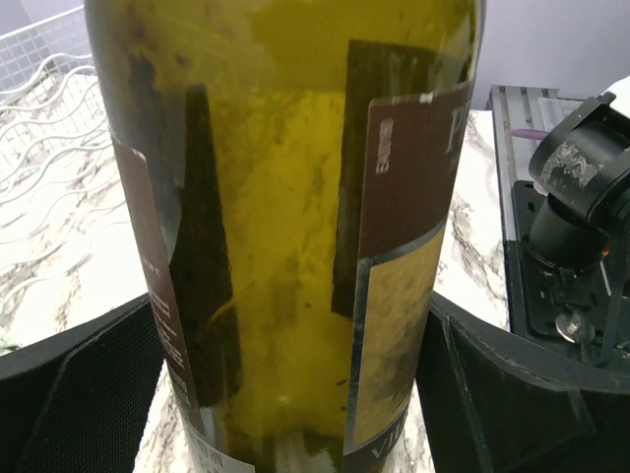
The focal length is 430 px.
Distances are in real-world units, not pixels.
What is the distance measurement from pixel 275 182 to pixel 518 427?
0.194 feet

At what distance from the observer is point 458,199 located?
1.565 feet

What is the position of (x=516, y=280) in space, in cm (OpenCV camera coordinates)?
(18.6, 4.1, 39.6)

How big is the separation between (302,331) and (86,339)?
50 mm

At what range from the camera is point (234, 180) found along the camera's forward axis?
66mm

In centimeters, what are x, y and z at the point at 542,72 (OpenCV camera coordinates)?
(31.7, -22.8, 59.7)

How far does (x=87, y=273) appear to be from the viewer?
1.377 feet

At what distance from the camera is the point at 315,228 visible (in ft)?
0.230

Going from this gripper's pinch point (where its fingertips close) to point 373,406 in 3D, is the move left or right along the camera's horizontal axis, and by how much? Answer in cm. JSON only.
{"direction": "right", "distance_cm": 2.3}

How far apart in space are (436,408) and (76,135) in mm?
608

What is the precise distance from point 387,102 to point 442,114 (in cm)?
1.2

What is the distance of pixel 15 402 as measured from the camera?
66 mm

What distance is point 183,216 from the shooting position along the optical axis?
0.238 feet

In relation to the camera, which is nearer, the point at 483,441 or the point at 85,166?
the point at 483,441

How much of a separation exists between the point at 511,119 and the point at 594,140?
0.285 meters

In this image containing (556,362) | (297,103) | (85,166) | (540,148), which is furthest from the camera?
(85,166)

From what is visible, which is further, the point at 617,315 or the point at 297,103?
the point at 617,315

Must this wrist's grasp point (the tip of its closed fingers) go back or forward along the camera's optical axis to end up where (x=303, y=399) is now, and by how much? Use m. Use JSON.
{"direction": "back", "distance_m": 0.058}

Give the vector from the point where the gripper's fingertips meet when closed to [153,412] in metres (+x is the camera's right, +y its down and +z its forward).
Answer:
(-0.116, 0.116, 0.177)

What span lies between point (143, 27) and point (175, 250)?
0.121ft

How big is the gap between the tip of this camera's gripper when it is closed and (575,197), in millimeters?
271

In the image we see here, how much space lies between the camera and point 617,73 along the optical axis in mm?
574

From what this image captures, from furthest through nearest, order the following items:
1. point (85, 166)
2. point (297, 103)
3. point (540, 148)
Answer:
point (85, 166), point (540, 148), point (297, 103)

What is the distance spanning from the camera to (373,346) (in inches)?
3.45

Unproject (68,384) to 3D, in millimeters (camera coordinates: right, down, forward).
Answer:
(-48, 29, 82)

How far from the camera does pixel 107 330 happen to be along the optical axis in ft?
0.325

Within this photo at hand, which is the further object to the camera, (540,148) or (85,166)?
(85,166)
